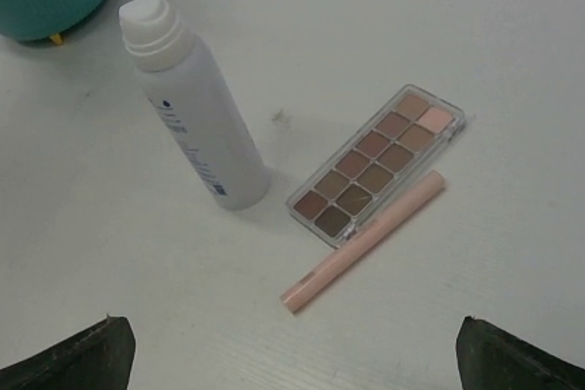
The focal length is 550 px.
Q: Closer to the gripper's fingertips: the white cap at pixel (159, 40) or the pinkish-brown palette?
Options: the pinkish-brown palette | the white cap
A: the white cap
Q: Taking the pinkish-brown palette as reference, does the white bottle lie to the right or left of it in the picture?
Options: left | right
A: left
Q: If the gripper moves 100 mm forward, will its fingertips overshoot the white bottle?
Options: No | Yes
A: No
